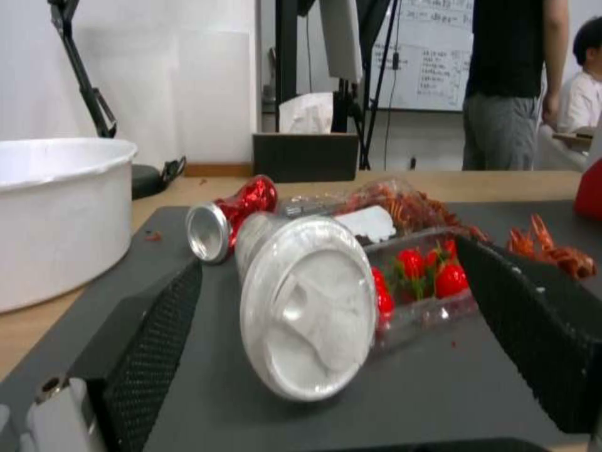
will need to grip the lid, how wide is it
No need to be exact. Approximately 9 cm
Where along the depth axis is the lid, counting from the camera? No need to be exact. Approximately 18 cm
